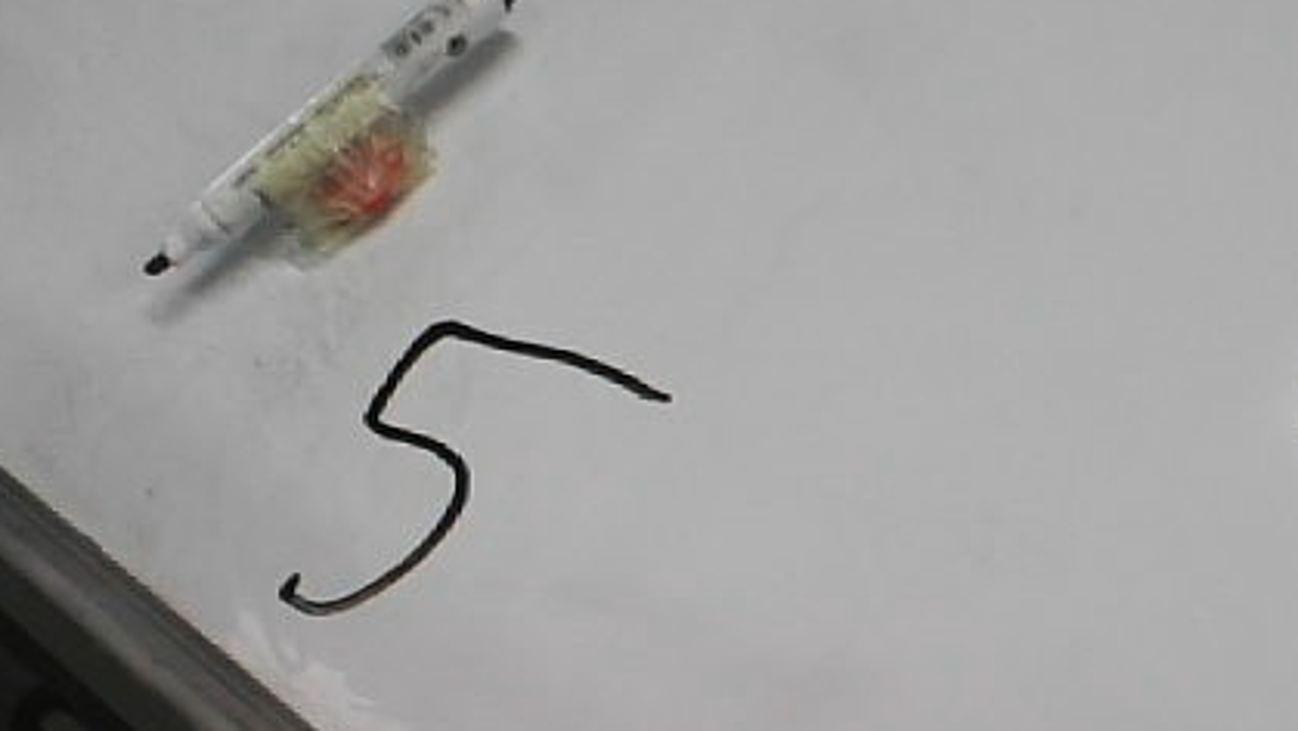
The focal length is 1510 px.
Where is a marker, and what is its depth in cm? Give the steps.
Location: (333, 168)
Opposite edges: (314, 101), (396, 202)
Apparent size = sqrt((396 - 314)**2 + (202 - 101)**2) = 130 px
Real size ~ 3.5 cm
Depth = focal length * real size / apparent size = 1510 * 3.5 / 130 = 40.7 cm
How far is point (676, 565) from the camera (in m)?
0.359
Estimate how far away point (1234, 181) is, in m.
0.344
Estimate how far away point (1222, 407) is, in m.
0.327
